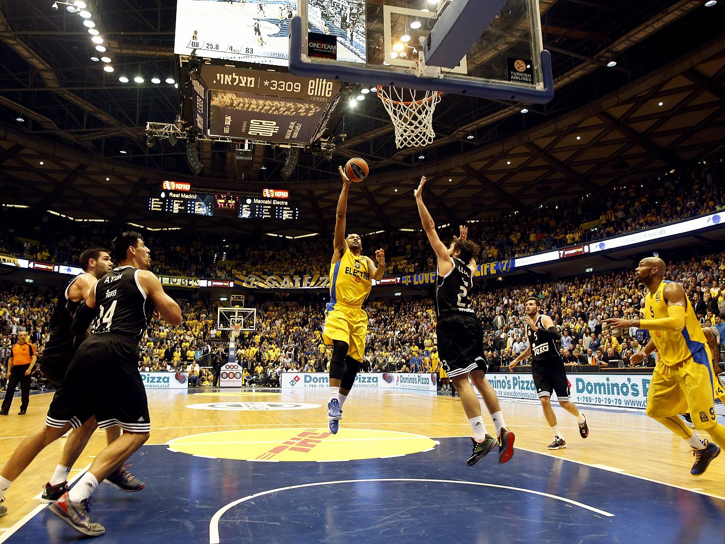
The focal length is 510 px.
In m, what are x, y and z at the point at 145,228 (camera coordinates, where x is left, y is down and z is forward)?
(16.88, -3.35, 39.98)

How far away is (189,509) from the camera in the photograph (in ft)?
12.1

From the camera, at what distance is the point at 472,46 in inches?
252

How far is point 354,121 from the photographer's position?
26.3 meters

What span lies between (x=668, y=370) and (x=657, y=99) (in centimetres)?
1901

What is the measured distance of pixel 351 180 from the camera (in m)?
5.59

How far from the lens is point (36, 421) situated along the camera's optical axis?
9466 mm

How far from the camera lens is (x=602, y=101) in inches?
795

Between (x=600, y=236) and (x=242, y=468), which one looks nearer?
(x=242, y=468)

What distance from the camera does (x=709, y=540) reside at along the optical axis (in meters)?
3.01

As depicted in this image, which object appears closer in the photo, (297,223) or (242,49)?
(242,49)

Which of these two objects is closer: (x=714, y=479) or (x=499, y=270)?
(x=714, y=479)

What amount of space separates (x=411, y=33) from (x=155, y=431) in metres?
7.07

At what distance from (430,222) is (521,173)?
24819mm

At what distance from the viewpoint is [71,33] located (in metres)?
17.1

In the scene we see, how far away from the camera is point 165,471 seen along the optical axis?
500 centimetres

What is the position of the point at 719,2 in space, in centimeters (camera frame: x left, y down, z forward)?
(-1079, -813, 1534)

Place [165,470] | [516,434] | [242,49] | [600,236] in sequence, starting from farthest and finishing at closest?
[600,236]
[242,49]
[516,434]
[165,470]

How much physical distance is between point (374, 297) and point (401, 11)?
34.9 m

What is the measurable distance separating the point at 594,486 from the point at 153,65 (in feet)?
74.6

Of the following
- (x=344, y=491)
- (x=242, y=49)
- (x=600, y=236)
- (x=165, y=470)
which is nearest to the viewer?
(x=344, y=491)

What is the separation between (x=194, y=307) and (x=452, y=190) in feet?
68.0

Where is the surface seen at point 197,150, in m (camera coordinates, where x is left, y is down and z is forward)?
(8.47, -6.24, 26.37)
